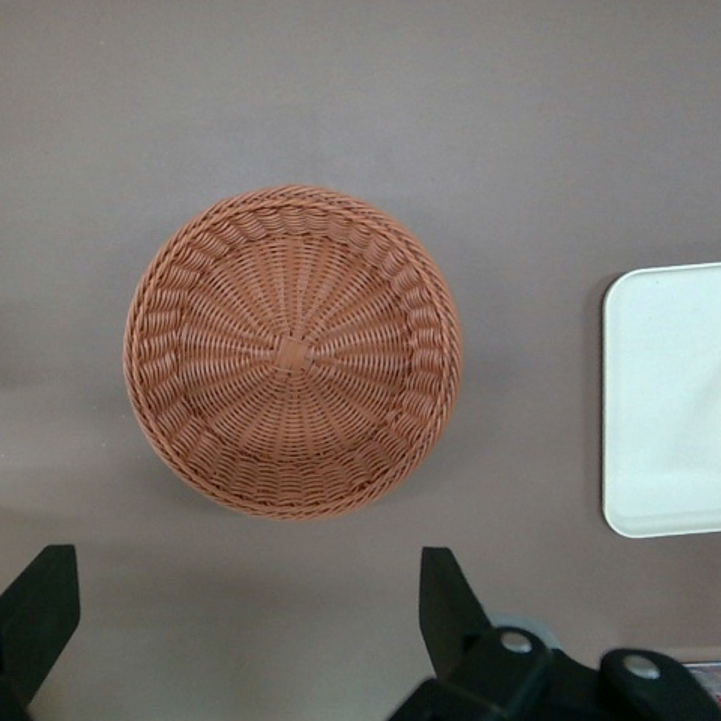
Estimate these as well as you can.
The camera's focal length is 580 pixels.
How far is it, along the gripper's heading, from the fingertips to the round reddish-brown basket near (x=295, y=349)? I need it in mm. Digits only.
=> 388
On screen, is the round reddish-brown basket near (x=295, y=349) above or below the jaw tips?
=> above
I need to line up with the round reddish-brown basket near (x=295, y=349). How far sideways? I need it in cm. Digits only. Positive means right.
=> 1.3
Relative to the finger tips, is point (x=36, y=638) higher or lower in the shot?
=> lower
